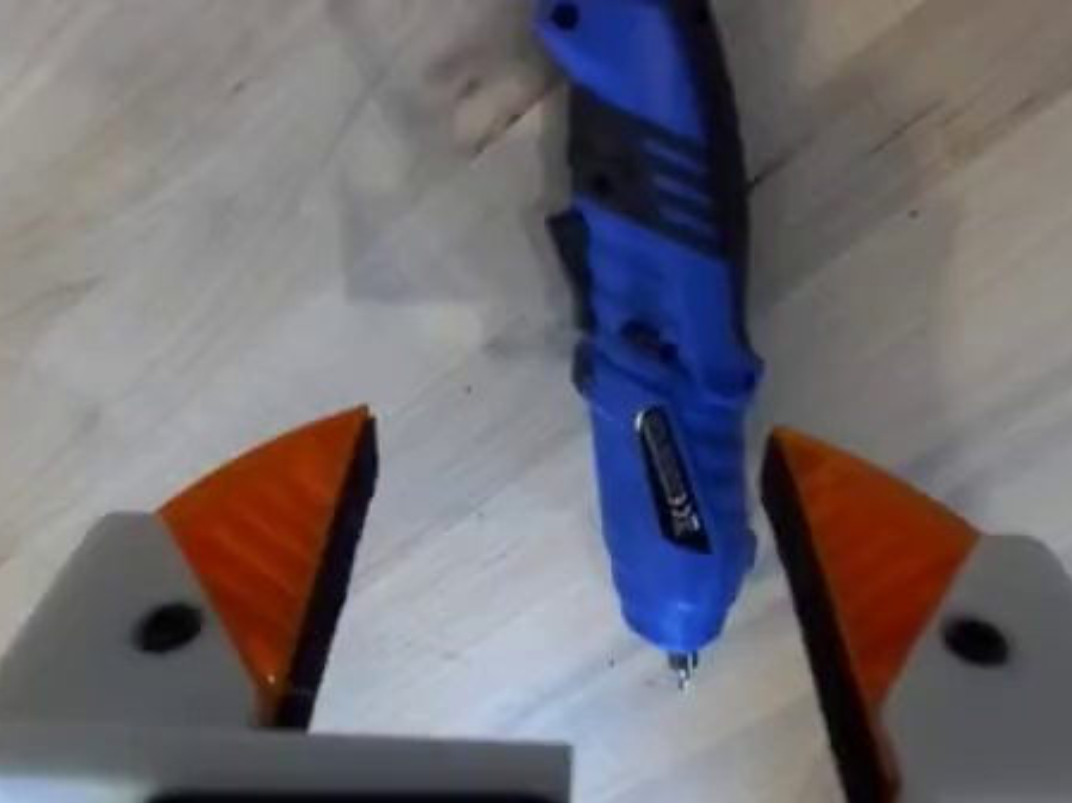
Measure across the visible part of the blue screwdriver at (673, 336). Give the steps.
Real span ≈ 4.7 cm
Endpoints: (579, 345), (743, 331)
Span in the image = √((743 - 579)² + (345 - 331)²) = 165 px
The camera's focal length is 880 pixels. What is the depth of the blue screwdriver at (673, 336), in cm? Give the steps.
Distance from the camera = focal length × real span / span in the image = 880 × 4.7 / 165 = 25.1 cm
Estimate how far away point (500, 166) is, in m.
0.261
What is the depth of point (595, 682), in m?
0.351
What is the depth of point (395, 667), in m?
0.350
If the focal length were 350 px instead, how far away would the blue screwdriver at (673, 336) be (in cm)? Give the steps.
Distance from the camera = focal length × real span / span in the image = 350 × 4.7 / 165 = 10.0 cm
